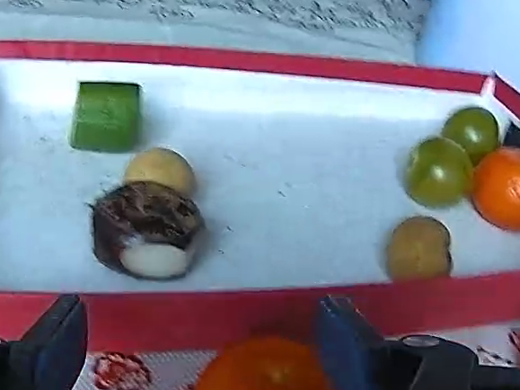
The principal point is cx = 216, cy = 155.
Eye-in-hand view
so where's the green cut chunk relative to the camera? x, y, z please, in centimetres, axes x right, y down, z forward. -4.3, -1.8, 30.3
